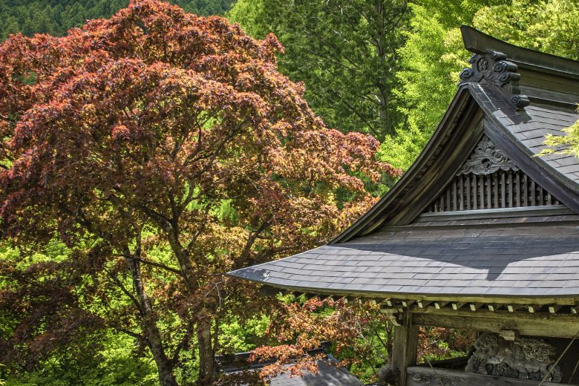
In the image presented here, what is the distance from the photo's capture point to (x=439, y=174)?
6031 millimetres

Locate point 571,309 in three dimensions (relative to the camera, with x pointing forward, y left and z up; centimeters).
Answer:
(421, -183, -76)

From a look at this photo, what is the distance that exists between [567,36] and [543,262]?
657cm

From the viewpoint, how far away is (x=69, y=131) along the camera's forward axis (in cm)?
732

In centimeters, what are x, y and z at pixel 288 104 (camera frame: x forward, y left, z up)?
(837, -1, 107)

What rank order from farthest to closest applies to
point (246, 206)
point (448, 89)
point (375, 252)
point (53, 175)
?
point (448, 89), point (246, 206), point (53, 175), point (375, 252)

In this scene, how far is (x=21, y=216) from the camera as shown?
7757mm

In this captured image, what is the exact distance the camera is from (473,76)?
232 inches

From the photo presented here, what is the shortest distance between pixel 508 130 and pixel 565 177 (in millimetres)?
671

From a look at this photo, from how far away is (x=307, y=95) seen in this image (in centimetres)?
2021

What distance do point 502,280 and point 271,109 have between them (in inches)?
182

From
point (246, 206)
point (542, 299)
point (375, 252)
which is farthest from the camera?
point (246, 206)

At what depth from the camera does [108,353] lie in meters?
8.78

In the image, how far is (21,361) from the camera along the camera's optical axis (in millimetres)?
7737

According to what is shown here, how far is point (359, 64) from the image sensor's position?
20.0 m

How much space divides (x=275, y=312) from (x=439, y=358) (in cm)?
218

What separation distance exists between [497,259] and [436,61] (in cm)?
1038

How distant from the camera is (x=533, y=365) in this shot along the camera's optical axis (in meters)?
5.00

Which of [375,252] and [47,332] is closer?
[375,252]

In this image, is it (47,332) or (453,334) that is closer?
(47,332)

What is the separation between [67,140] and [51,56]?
1.90 meters

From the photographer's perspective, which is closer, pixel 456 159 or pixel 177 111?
pixel 456 159

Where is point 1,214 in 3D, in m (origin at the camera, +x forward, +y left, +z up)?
(7.37, 2.95, -0.24)
